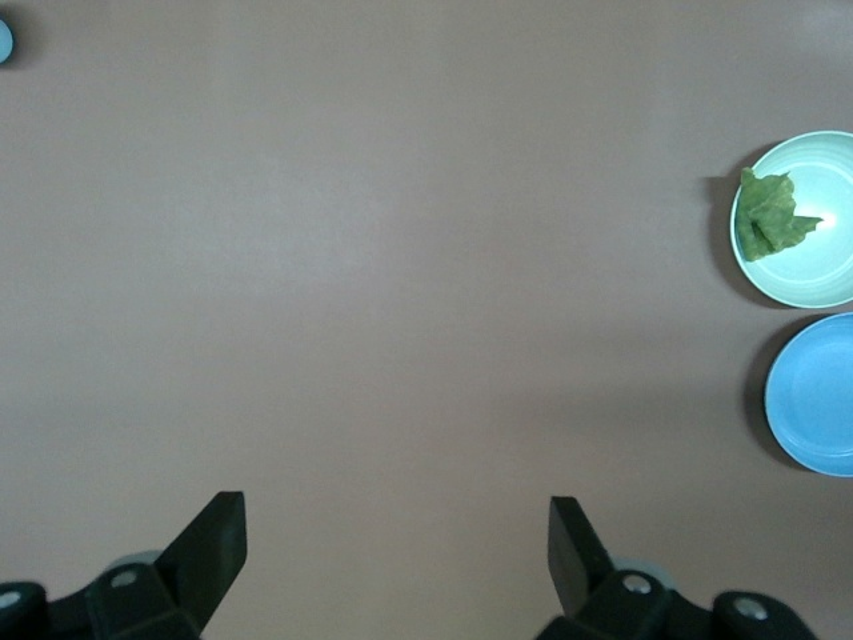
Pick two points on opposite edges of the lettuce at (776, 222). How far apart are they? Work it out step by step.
Actual size ≈ 8.2 cm
Edges: (761, 179), (785, 247)
Size in the image = √((785 − 761)² + (247 − 179)²) = 72 px
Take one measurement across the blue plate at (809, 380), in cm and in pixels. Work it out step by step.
Actual size ≈ 17.2 cm
Edges: (809, 327), (809, 467)
Size in the image = 467 − 327 = 140 px
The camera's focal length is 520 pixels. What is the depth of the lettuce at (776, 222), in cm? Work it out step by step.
Distance from the camera = focal length × actual size ÷ size in the image = 520 × 8.2 ÷ 72 = 59.2 cm
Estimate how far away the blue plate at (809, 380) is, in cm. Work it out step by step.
Distance from the camera = focal length × actual size ÷ size in the image = 520 × 17.2 ÷ 140 = 63.9 cm
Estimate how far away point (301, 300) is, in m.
0.643
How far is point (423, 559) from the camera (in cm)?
67.3
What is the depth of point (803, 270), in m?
0.611
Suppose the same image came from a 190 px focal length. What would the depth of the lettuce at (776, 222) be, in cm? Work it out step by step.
Distance from the camera = focal length × actual size ÷ size in the image = 190 × 8.2 ÷ 72 = 21.6 cm
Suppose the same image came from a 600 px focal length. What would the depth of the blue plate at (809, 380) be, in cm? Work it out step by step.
Distance from the camera = focal length × actual size ÷ size in the image = 600 × 17.2 ÷ 140 = 73.7 cm
